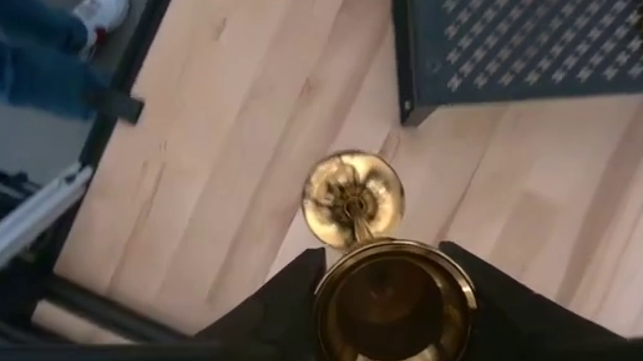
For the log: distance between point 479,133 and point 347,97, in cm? Close to 13.0 cm.
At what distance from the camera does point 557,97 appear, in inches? About 9.6 in from the camera.
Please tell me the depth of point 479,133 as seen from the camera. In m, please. That's 0.377 m.
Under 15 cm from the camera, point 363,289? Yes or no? Yes.
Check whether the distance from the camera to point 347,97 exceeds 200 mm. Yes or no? Yes.
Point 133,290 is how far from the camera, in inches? Approximately 15.8 in.
